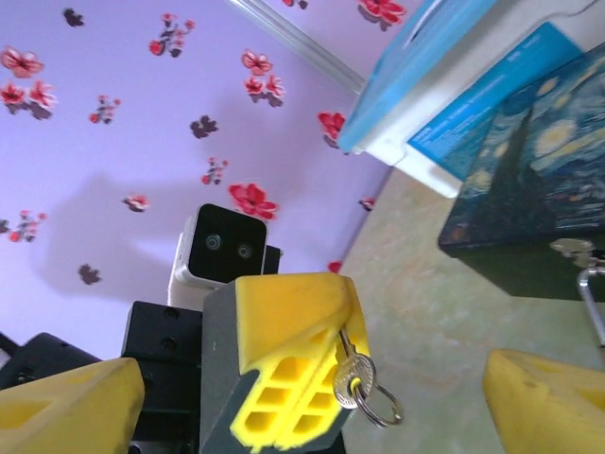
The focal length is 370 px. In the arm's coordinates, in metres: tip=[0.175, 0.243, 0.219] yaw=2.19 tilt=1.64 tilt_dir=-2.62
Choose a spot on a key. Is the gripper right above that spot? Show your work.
Key: pixel (352, 372)
Where the gripper would land: below the picture
Error right in the picture ≈ 0.001 m
Error up in the picture ≈ 0.009 m
Picture right, in the arm's axes = (cos(yaw), sin(yaw)) = (cos(2.19), sin(2.19)) = (-0.580, 0.814)
Picture up, in the arm's axes = (-sin(yaw), cos(yaw)) = (-0.814, -0.580)
Move = error right * picture right + error up * picture up = 0.001 * (-0.580, 0.814) + 0.009 * (-0.814, -0.580) = (-0.008, -0.004) m
New position = tip + move = (0.175, 0.243) + (-0.008, -0.004) = (0.167, 0.239) m
Distance to move = sqrt((-0.008)^2 + (-0.004)^2) = 0.009 m
Lined up (within 0.02 m)? 0.009 < 0.02, so yes
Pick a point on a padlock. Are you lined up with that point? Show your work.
Padlock: pixel (583, 283)
Where the gripper would land: below the picture
Error right in the picture ≈ 0.066 m
Error up in the picture ≈ 0.122 m
Picture right, in the arm's axes = (cos(yaw), sin(yaw)) = (cos(2.19), sin(2.19)) = (-0.580, 0.814)
Picture up, in the arm's axes = (-sin(yaw), cos(yaw)) = (-0.814, -0.580)
Move = error right * picture right + error up * picture up = 0.066 * (-0.580, 0.814) + 0.122 * (-0.814, -0.580) = (-0.138, -0.017) m
New position = tip + move = (0.175, 0.243) + (-0.138, -0.017) = (0.037, 0.226) m
Distance to move = sqrt((-0.138)^2 + (-0.017)^2) = 0.139 m
Lined up (within 0.02 m)? 0.139 >= 0.02, so no
